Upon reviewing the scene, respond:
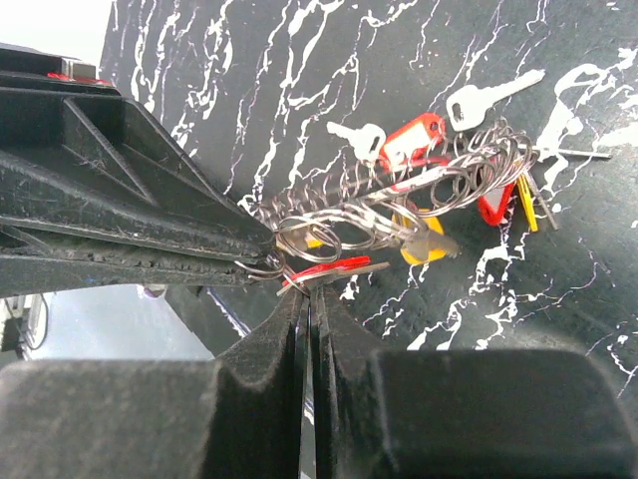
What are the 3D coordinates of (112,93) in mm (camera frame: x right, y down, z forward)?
(-74, -53, 138)

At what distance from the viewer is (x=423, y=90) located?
0.838ft

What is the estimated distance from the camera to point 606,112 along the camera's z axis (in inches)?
7.72

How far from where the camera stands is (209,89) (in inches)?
15.55

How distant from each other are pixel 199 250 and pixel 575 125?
0.20 metres

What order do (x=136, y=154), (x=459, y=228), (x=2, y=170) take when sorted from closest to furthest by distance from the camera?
1. (x=2, y=170)
2. (x=136, y=154)
3. (x=459, y=228)

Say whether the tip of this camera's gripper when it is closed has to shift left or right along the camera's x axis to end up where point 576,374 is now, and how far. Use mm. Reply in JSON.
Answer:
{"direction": "right", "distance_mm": 30}

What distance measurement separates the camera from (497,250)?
0.757ft

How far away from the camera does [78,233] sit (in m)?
0.10

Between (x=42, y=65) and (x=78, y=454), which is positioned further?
(x=42, y=65)

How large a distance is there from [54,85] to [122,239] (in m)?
0.06

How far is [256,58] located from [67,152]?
26.7 centimetres

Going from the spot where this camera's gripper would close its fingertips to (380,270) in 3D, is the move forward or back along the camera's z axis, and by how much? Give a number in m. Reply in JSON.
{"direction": "forward", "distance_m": 0.132}

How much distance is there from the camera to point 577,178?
0.20m

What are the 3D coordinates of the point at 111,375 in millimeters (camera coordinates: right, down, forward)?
(-18, 11, 33)

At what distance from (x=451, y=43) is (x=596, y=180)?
11.9cm

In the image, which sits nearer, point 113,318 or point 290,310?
point 290,310

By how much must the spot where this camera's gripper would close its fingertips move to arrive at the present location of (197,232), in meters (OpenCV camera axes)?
(-0.026, -0.020, -0.039)

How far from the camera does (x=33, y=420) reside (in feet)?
0.10

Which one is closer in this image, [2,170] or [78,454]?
[78,454]

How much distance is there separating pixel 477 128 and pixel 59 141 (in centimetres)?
21.3

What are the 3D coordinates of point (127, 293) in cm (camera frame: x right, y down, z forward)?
(-26.0, 6.8, 52.5)

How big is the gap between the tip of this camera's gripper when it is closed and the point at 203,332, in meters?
0.30

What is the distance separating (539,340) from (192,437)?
23.3cm

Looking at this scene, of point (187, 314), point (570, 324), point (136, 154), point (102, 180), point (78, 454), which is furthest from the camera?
point (187, 314)

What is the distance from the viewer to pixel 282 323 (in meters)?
0.10

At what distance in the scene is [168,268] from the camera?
11.4 centimetres
